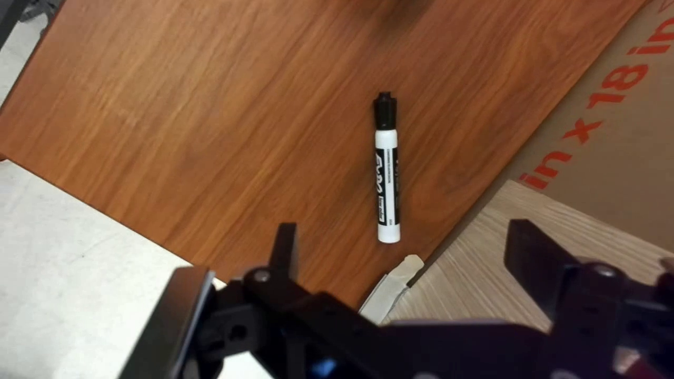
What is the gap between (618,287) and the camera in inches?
4.30

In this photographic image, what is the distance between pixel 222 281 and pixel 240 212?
6.4cm

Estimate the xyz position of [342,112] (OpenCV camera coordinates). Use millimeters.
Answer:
(4, -59, 292)

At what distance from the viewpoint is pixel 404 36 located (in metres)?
0.280

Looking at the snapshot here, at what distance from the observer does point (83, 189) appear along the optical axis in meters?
0.292

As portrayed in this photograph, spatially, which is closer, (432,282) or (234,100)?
(234,100)

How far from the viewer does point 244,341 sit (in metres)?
0.115

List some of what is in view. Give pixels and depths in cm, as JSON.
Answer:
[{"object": "pen", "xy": [388, 173], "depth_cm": 29.7}]

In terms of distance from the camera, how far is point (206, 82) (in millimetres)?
277

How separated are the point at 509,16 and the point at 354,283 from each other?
0.242 m

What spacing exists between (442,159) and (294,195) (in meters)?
0.122

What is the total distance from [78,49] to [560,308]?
31.3 cm

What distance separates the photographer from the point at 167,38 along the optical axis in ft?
0.874

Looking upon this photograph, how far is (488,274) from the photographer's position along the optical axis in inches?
11.09

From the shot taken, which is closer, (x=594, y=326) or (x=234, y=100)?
(x=594, y=326)

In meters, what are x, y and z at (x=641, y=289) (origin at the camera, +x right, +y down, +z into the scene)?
(0.091, 0.030, 0.116)

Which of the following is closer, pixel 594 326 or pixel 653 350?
pixel 594 326

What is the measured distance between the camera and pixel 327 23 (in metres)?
0.272
